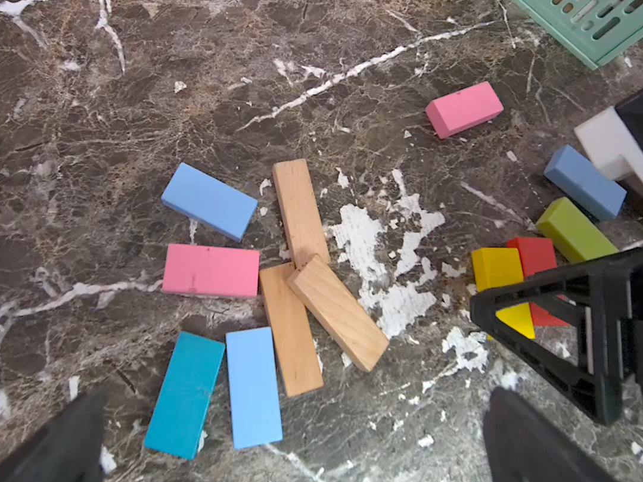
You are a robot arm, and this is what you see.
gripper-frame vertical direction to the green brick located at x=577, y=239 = down
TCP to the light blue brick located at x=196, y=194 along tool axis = 18 cm
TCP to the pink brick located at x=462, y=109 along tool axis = 26 cm
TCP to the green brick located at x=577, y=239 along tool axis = 20 cm
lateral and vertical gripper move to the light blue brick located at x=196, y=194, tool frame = left: 7 cm, then down: 4 cm
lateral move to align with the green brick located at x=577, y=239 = right: 22 cm
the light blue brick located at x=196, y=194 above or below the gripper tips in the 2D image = above
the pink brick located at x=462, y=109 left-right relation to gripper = right
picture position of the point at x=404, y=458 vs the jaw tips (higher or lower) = lower
